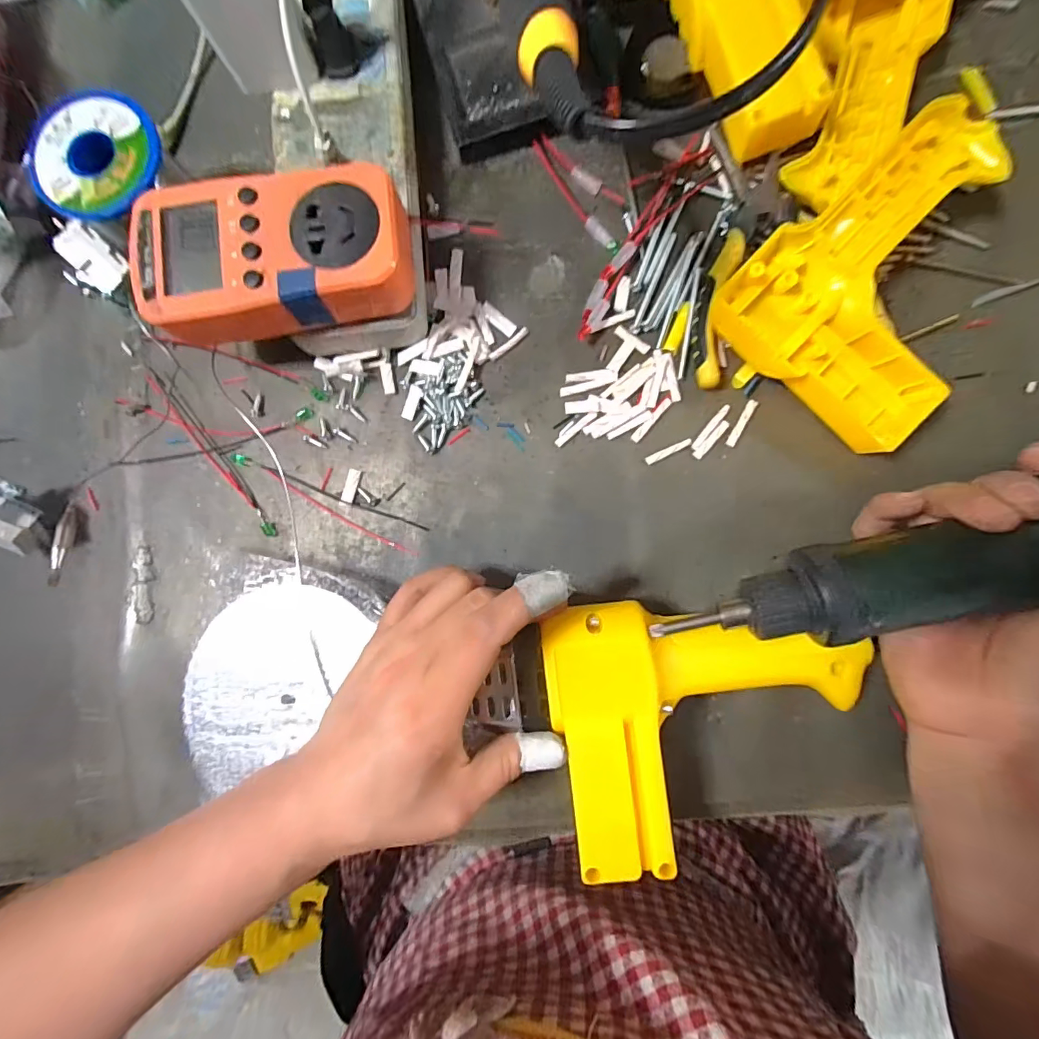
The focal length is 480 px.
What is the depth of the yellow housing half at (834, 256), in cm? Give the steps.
Opposite edges: (996, 124), (759, 374)
Real size ≈ 17.9 cm
Apparent size = √((996 − 759)² + (374 − 124)²) = 344 px
Depth = focal length × real size / apparent size = 480 × 17.9 / 344 = 25.0 cm
